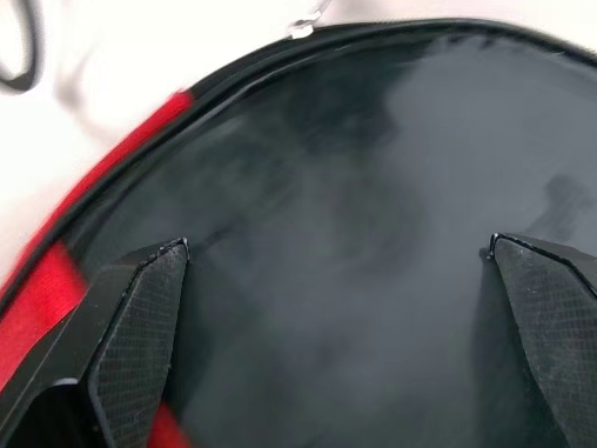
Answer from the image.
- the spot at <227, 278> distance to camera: 10.1 cm
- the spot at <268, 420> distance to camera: 8.7 cm
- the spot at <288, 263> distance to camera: 10.3 cm
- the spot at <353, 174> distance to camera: 11.3 cm
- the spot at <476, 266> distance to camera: 10.5 cm
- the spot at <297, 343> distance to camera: 9.4 cm
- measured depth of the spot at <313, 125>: 11.9 cm
